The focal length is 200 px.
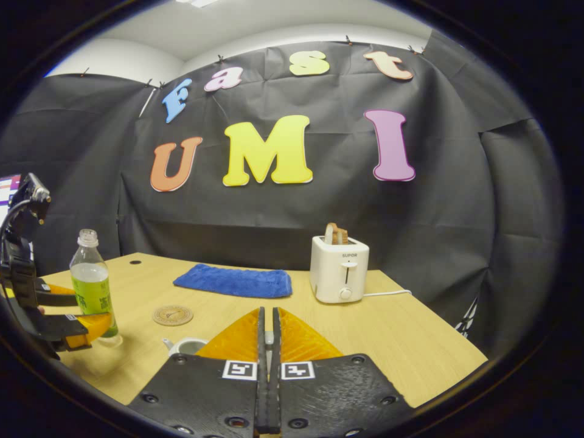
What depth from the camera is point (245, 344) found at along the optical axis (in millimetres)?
85

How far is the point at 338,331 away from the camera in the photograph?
1.037ft

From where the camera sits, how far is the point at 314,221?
0.663 m

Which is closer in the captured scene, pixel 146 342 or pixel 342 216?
pixel 146 342

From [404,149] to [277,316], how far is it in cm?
68.0

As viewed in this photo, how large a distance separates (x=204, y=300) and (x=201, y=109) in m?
0.999

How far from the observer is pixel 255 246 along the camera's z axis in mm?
699

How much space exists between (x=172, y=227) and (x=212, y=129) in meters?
0.556

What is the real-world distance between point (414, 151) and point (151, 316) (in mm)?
933

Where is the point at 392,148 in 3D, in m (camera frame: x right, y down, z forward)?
(0.346, -0.270, 0.557)

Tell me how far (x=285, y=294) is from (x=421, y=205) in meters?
0.556

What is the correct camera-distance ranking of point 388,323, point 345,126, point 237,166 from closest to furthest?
1. point 388,323
2. point 345,126
3. point 237,166

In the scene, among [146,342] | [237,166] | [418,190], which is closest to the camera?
[146,342]

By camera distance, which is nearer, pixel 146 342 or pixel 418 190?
pixel 146 342

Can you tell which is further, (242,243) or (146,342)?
(242,243)

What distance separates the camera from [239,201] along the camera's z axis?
0.712 meters

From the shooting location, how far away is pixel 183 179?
30.28 inches

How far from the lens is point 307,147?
663mm

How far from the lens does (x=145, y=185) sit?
31.42 inches

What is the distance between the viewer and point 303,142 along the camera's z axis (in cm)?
66.8

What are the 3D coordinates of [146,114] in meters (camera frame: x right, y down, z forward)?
(-0.976, -0.849, 0.856)

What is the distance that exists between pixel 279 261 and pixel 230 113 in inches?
30.38

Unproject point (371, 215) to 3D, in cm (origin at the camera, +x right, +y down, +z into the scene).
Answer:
(27.3, -1.6, 62.5)
